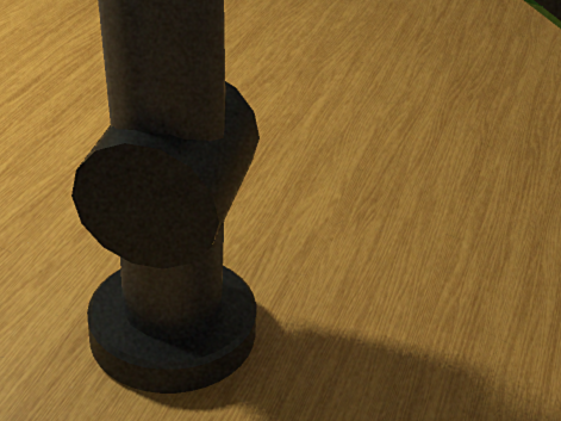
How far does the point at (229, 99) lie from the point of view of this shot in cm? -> 68.2 centimetres
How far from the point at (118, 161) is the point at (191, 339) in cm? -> 18.1 centimetres
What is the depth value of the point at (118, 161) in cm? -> 61.8 centimetres
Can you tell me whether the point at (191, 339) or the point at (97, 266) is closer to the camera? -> the point at (191, 339)
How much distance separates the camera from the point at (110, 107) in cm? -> 64.1 centimetres
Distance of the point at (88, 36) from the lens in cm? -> 121.7 centimetres
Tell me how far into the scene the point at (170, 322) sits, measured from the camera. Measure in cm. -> 72.2 centimetres
